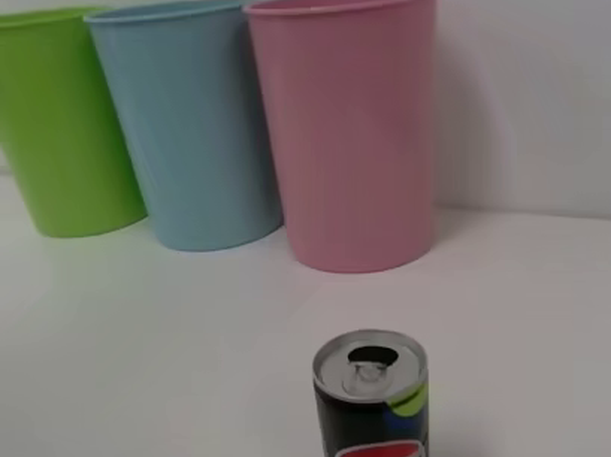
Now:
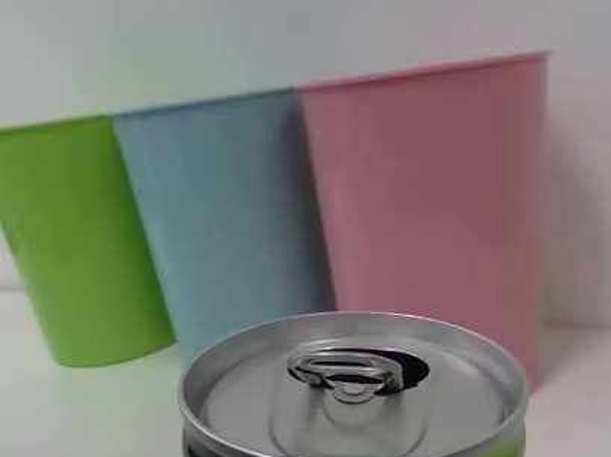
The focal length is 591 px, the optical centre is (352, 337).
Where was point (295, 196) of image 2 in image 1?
[244, 96]
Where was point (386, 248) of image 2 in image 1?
[315, 142]
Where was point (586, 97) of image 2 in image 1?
[475, 22]
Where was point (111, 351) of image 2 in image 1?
[89, 225]
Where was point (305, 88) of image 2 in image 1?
[252, 13]
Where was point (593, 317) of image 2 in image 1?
[480, 200]
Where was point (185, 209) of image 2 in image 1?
[156, 106]
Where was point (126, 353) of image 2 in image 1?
[102, 226]
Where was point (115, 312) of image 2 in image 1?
[92, 191]
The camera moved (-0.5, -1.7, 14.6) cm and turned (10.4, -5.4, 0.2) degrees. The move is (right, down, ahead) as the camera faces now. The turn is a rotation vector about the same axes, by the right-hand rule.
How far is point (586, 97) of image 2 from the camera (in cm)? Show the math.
In image 1: (475, 22)
Lens distortion: small
With the camera's turn undone = (475, 22) rotated by (-10.4, 5.4, -0.2) degrees = (522, 143)
Disparity in x = 522 − 586 = -64 px
Pixels from centre = 522 − 352 = 170 px
Depth = (focal length × move right − pixels from centre × move ahead) / disparity = (591 × (-0.5) − 170 × 14.6) / (-64) = (-295.5 − 2482) / (-64) = -2777.5 / (-64) = 43.4 cm
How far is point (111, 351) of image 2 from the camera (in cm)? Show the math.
In image 1: (89, 225)
Lens distortion: small
With the camera's turn undone = (89, 225) rotated by (-10.4, 5.4, -0.2) degrees = (157, 336)
Disparity in x = 157 − 111 = 46 px
Pixels from centre = 157 − 352 = -195 px
Depth = (focal length × move right − pixels from centre × move ahead) / disparity = (591 × (-0.5) − (-195) × 14.6) / 46 = (-295.5 − (-2847)) / 46 = 2551.5 / 46 = 55.5 cm
